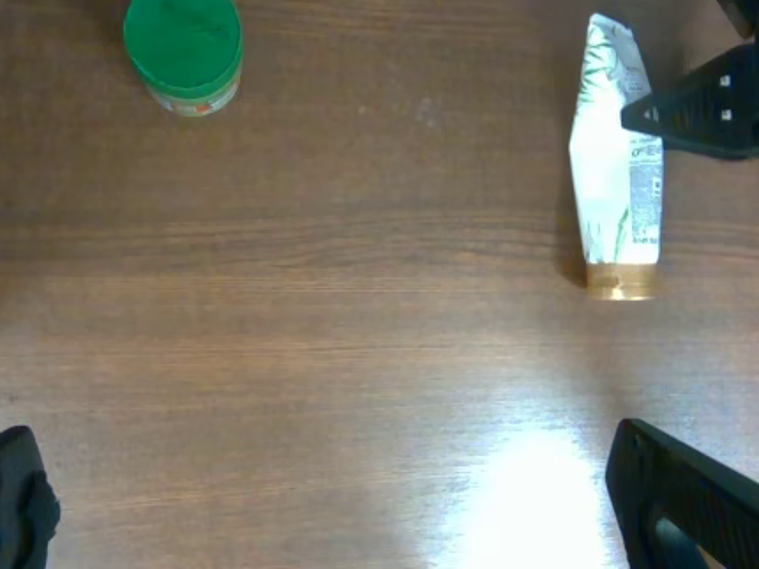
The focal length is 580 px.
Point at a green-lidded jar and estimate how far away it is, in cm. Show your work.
Location: (180, 20)
Opposite edges: (126, 45), (242, 45)
Apparent size = 242 - 126 = 116 px
Physical size ≈ 6.4 cm
Depth = focal length * physical size / apparent size = 580 * 6.4 / 116 = 32.0 cm
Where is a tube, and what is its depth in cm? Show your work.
Location: (616, 154)
Opposite edges: (616, 23), (616, 299)
Apparent size = 299 - 23 = 276 px
Physical size ≈ 20.6 cm
Depth = focal length * physical size / apparent size = 580 * 20.6 / 276 = 43.3 cm
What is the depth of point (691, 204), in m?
0.474
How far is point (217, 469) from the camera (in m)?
0.418
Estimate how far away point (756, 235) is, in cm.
48.5
